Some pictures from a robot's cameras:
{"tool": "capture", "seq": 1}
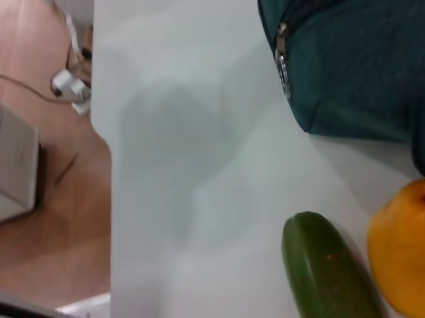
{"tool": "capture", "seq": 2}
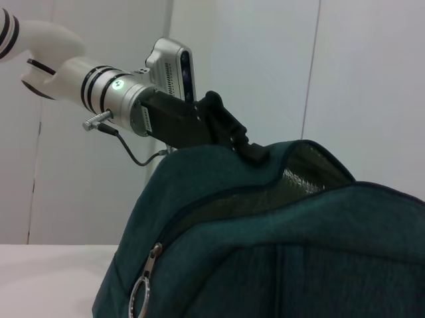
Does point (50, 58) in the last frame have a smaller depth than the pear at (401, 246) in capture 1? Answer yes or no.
No.
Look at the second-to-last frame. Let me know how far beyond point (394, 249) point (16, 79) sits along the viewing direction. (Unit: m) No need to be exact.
~1.7m.
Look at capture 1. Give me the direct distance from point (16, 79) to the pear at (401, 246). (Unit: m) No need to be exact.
~2.0m.
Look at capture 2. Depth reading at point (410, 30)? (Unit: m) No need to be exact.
~0.5m.
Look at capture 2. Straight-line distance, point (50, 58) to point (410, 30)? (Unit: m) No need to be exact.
~0.4m.
